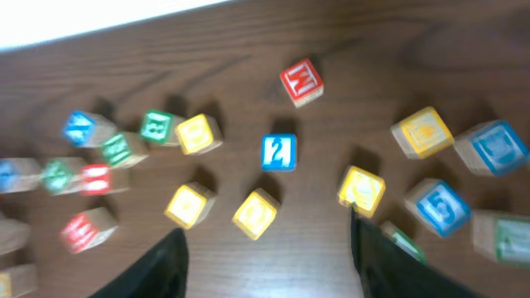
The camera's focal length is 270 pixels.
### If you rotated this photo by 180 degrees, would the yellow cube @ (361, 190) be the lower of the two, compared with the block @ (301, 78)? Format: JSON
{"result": "no"}

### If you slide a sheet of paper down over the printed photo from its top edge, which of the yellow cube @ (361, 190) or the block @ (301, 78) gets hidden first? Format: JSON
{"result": "the block"}

